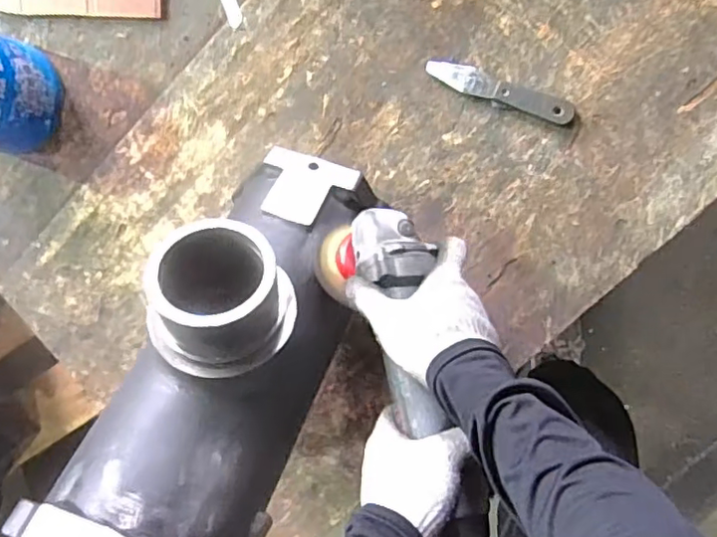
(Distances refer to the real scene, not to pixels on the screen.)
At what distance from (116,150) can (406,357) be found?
22.41 inches

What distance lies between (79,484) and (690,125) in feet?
2.35

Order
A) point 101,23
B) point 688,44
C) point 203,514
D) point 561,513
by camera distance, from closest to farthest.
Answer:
point 561,513 < point 203,514 < point 688,44 < point 101,23

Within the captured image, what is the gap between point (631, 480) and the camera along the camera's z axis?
34.4cm

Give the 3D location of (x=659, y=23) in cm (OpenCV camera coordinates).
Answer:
(34.9, -28.5, 68.8)

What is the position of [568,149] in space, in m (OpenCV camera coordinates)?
(0.251, -0.143, 0.721)

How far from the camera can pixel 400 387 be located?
18.91 inches

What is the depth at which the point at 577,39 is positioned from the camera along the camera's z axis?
0.71 m

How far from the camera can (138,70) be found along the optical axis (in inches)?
31.91

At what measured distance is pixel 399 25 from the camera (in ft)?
2.43

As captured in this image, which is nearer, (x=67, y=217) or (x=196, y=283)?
(x=196, y=283)

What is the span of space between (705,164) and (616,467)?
48.4 cm

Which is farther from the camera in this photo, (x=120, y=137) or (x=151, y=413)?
(x=120, y=137)

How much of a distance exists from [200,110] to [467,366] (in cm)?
54.8

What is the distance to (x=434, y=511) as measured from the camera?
407 millimetres

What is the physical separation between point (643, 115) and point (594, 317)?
622 millimetres

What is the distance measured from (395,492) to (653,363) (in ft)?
2.93

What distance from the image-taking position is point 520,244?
29.19 inches

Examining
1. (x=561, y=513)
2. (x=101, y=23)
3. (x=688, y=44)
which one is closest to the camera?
(x=561, y=513)

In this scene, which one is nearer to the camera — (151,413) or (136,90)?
(151,413)

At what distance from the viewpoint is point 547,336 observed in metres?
0.75

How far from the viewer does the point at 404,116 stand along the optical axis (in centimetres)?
75.1

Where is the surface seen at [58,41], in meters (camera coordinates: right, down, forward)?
(-0.407, -0.309, 0.823)
